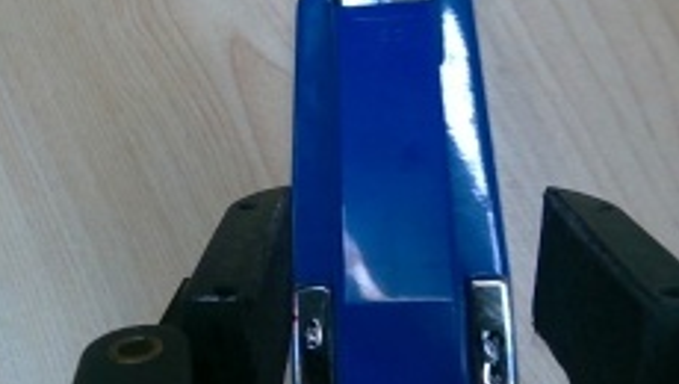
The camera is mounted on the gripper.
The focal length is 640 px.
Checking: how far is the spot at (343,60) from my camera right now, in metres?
Roughly 0.143 m.
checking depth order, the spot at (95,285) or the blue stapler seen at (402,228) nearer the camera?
Closer: the blue stapler seen at (402,228)
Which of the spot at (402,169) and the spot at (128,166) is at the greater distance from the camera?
That's the spot at (128,166).
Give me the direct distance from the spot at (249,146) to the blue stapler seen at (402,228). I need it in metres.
About 0.070 m, straight-line.
